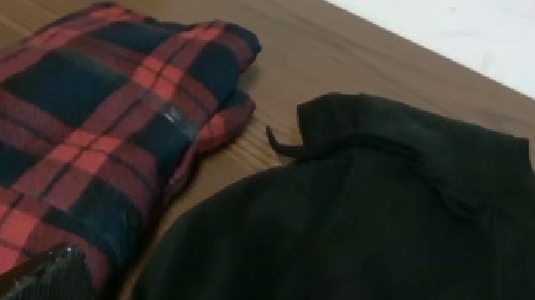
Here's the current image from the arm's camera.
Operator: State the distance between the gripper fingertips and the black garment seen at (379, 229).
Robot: Estimated at 0.180 meters.
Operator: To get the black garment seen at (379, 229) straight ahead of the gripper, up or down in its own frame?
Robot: Shift down.
